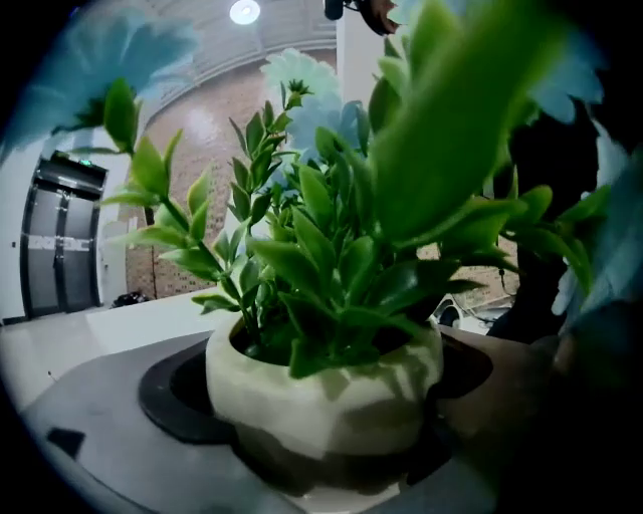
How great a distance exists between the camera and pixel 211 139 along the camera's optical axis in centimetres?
172.9

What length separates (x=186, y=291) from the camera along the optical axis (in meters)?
1.666

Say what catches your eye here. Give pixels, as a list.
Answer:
- flower pot (326, 396)

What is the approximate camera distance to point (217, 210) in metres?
1.684

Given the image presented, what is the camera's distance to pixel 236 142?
1709 mm

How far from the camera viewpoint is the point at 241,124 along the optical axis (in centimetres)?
172.0

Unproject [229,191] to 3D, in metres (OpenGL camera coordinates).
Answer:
(-1.234, 0.836, -1.685)

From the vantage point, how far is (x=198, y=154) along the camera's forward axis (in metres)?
1.729

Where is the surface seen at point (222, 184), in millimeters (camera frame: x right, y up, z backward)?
(-1371, 960, -1693)

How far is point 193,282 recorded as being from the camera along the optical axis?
65.62 inches

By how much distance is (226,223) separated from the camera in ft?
5.105
